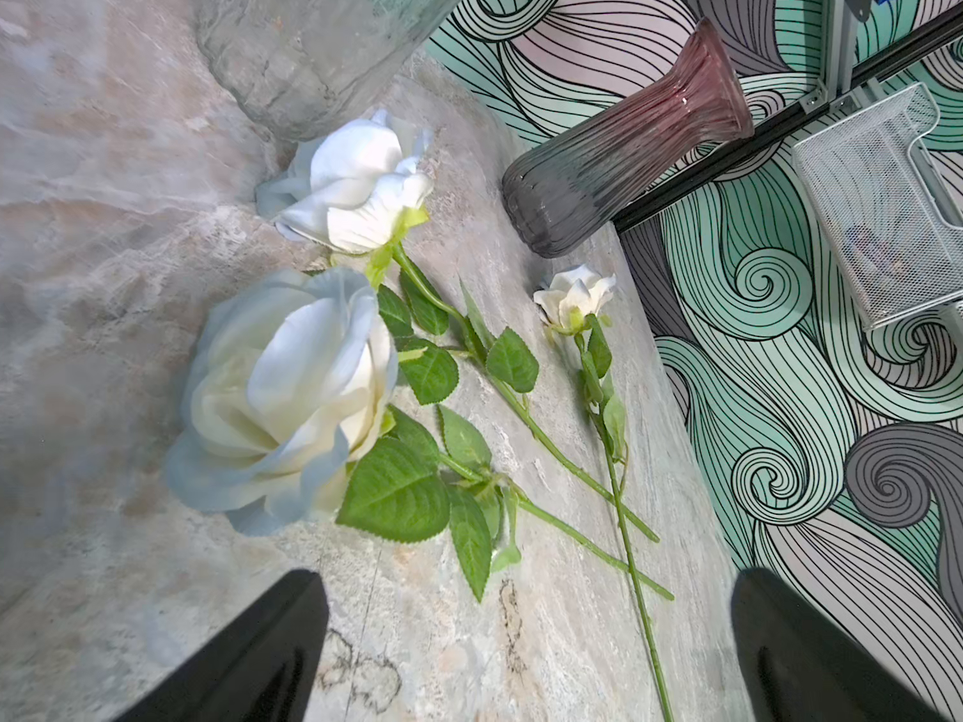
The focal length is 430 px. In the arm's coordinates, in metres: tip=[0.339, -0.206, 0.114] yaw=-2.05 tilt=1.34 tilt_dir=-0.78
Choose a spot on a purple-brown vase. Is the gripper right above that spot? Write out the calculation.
Purple-brown vase: pixel (576, 180)
Spot straight below the gripper: (278, 648)
Error right in the image ~ 0.108 m
Error up in the image ~ 0.352 m
Image right, in the arm's axes = (cos(yaw), sin(yaw)) = (cos(-2.05), sin(-2.05)) = (-0.461, -0.887)
Image up, in the arm's axes = (-sin(yaw), cos(yaw)) = (0.887, -0.461)
Move = error right * image right + error up * image up = 0.108 * (-0.461, -0.887) + 0.352 * (0.887, -0.461) = (0.262, -0.258) m
Target = tip + move = (0.339, -0.206) + (0.262, -0.258) = (0.601, -0.464) m
Length of the move = sqrt(0.262**2 + (-0.258)**2) = 0.368 m
Lined up (within 0.02 m)? 0.368 >= 0.02, so no
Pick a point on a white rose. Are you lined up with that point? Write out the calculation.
White rose: pixel (290, 384)
Spot straight below the gripper: (278, 648)
Error right in the image ~ -0.046 m (measured in the arm's xy plane; from this camera angle, the point appears right of the landing spot)
Error up in the image ~ 0.051 m
Image right, in the arm's axes = (cos(yaw), sin(yaw)) = (cos(-2.05), sin(-2.05)) = (-0.461, -0.887)
Image up, in the arm's axes = (-sin(yaw), cos(yaw)) = (0.887, -0.461)
Move = error right * image right + error up * image up = -0.046 * (-0.461, -0.887) + 0.051 * (0.887, -0.461) = (0.066, 0.017) m
Target = tip + move = (0.339, -0.206) + (0.066, 0.017) = (0.405, -0.189) m
Length of the move = sqrt(0.066**2 + 0.017**2) = 0.068 m
Lined up (within 0.02 m)? 0.068 >= 0.02, so no
